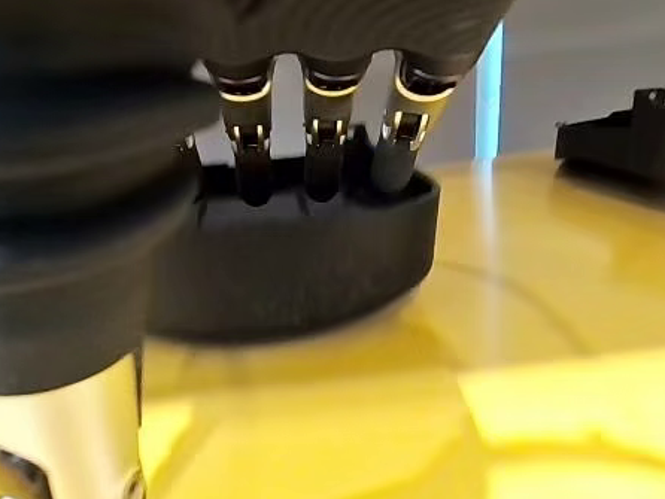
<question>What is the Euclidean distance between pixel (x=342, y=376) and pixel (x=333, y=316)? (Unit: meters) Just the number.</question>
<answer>0.024</answer>
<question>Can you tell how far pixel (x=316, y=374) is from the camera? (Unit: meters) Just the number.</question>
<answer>0.159</answer>
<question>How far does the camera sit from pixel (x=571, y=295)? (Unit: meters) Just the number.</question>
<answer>0.197</answer>
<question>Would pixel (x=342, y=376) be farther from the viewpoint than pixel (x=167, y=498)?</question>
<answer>Yes</answer>
